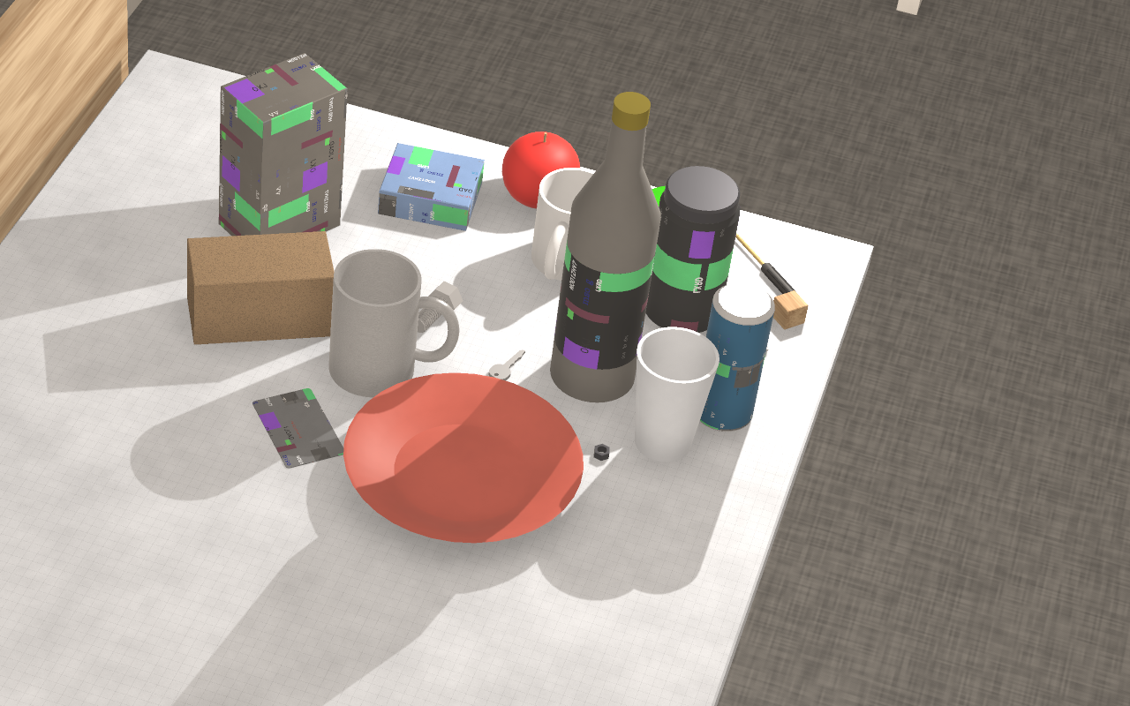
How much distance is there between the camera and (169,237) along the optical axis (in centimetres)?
238.9

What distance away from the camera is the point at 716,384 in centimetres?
223.4

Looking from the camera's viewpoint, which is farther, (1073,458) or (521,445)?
(1073,458)

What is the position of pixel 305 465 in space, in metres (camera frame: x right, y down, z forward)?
(-0.219, 0.095, 2.191)

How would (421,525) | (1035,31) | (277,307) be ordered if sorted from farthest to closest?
(1035,31) → (277,307) → (421,525)

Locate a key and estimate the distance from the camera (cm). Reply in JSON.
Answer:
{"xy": [505, 368], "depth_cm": 229.9}

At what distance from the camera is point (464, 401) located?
7.379ft

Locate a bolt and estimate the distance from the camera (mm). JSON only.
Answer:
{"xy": [444, 295], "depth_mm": 2333}

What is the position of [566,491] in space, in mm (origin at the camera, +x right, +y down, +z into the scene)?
(1, 115, 2170)

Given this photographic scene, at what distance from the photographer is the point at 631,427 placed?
7.430 feet

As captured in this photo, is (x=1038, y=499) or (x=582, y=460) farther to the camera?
(x=1038, y=499)

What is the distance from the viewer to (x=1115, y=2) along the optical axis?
3.959 m

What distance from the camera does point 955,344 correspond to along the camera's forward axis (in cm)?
333.4

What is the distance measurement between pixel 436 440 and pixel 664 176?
4.484ft

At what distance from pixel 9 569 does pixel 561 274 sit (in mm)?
598

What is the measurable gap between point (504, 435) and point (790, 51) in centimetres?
166.8

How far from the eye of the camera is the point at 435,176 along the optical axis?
244.7 cm

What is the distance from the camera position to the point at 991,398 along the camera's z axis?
3265 millimetres

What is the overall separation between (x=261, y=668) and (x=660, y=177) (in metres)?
1.623
